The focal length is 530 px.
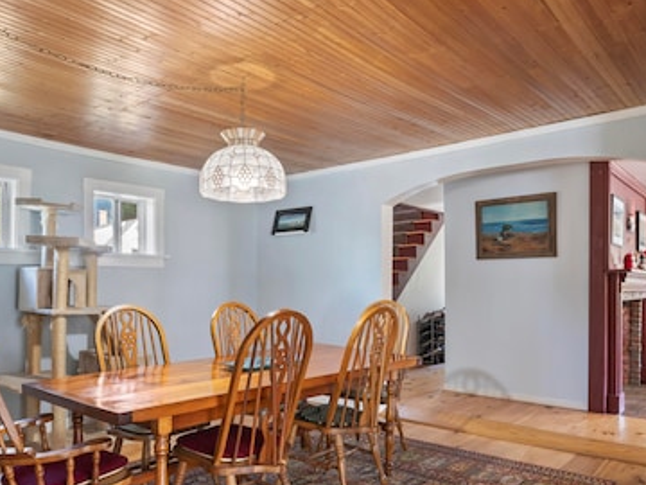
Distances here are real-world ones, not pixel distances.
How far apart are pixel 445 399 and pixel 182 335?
248cm

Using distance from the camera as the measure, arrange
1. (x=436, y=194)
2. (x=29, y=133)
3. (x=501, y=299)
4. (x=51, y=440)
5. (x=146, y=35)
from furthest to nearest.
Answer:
1. (x=436, y=194)
2. (x=501, y=299)
3. (x=29, y=133)
4. (x=51, y=440)
5. (x=146, y=35)

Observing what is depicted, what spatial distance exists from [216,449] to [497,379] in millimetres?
3625

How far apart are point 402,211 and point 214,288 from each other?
122 inches

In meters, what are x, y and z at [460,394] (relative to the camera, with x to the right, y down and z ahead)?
(1.29, 1.45, 5.01)

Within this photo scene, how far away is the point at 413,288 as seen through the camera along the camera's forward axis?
721 cm

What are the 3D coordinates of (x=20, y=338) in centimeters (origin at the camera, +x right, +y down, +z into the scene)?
(-222, 71, 372)

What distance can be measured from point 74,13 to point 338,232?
10.3 ft

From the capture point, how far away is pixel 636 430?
12.7ft

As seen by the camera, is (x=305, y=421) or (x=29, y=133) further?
(x=29, y=133)

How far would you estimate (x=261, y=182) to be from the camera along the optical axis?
263cm

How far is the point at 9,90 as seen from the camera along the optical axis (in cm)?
301

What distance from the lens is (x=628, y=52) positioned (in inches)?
107

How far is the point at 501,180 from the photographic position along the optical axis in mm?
5041

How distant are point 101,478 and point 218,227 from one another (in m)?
3.64

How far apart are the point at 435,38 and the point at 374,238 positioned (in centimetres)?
242

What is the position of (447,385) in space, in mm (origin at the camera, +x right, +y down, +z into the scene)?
(1219, 1415, 5193)

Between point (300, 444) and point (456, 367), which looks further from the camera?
point (456, 367)

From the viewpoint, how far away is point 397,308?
9.71ft

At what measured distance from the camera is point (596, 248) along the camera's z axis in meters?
4.46

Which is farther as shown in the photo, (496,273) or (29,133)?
(496,273)

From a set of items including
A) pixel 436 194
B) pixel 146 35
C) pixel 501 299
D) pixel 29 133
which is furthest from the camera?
pixel 436 194

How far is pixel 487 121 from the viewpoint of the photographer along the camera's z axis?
3730mm
